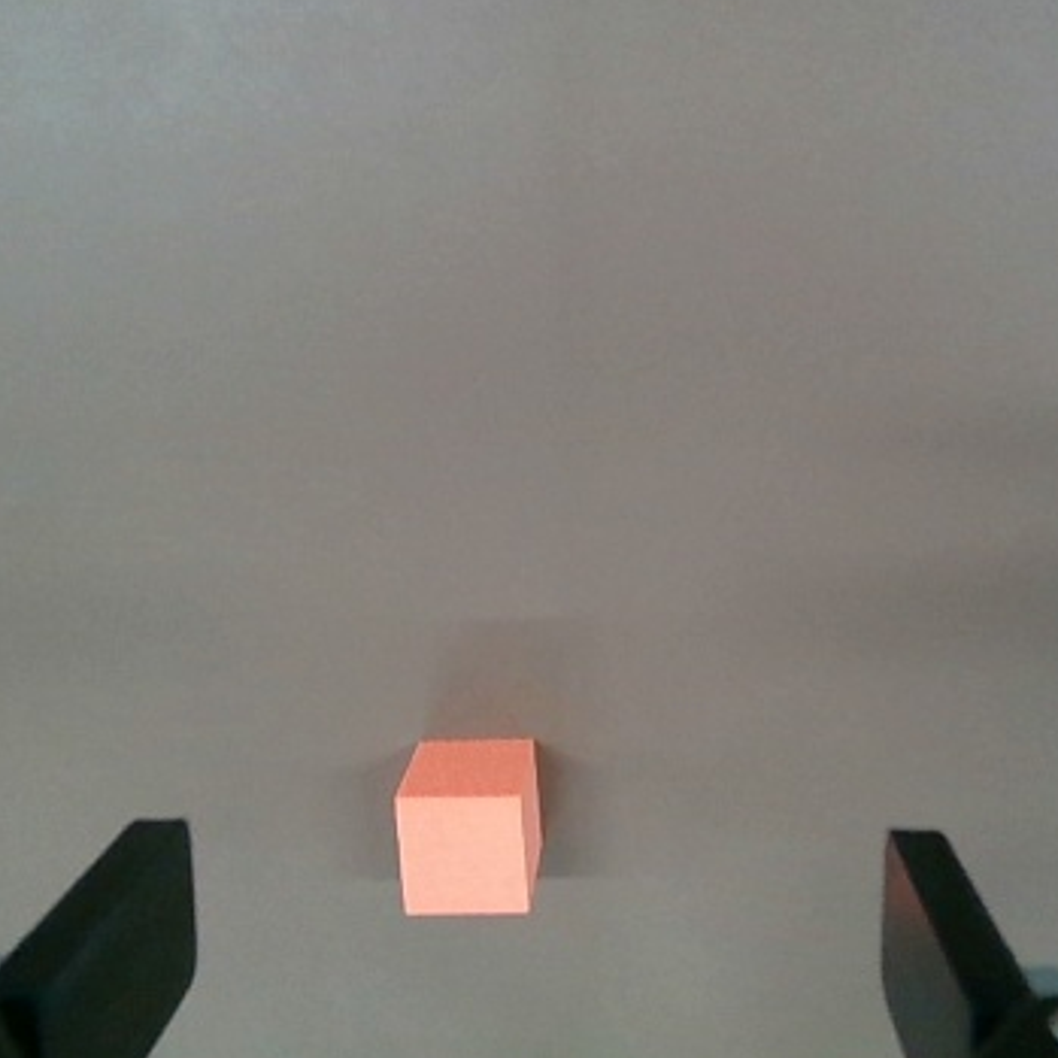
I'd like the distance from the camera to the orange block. 0.550 metres
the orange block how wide 0.066 metres
